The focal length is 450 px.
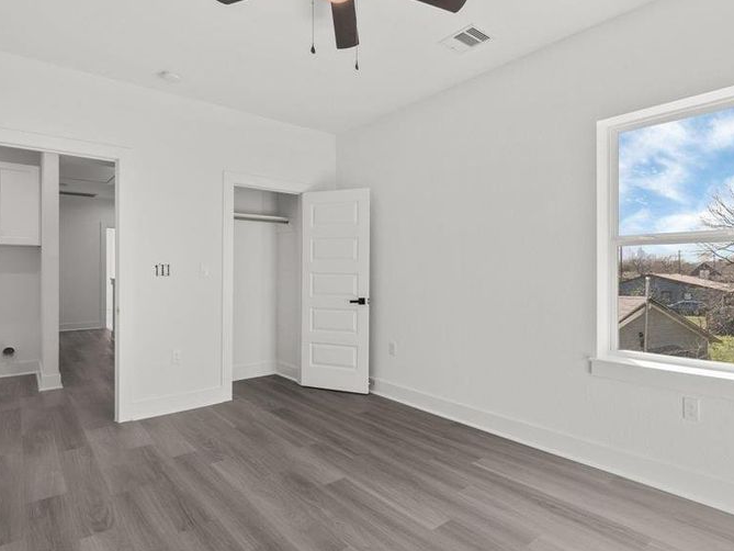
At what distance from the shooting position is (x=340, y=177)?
522 centimetres

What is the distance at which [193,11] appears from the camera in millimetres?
2750

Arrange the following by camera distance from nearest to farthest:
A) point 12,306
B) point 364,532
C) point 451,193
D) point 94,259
point 364,532 → point 451,193 → point 12,306 → point 94,259

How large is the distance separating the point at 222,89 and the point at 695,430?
4251 millimetres

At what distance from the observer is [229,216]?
4.42 metres

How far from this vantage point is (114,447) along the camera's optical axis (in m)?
3.29

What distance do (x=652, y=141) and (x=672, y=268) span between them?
0.82 meters

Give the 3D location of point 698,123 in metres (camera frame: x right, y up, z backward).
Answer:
(1.98, 0.91, -2.57)

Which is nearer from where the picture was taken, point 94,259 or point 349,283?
point 349,283

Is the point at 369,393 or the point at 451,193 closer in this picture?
the point at 451,193

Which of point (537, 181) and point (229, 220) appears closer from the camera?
point (537, 181)

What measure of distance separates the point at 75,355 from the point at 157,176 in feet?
12.9

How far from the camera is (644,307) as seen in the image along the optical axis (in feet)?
9.23

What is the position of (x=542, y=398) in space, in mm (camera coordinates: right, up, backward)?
(1273, -890, -3194)

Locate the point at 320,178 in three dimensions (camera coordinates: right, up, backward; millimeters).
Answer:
(-524, 1125, -5149)

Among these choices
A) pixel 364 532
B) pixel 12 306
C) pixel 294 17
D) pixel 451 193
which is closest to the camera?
pixel 364 532

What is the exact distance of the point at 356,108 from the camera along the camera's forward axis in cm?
436

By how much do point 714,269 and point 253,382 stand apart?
14.3 feet

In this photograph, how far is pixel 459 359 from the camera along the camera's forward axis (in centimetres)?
382

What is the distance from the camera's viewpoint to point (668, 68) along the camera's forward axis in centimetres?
255

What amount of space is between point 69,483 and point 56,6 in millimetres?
2855

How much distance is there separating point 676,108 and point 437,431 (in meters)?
2.76

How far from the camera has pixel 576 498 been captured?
2.49m
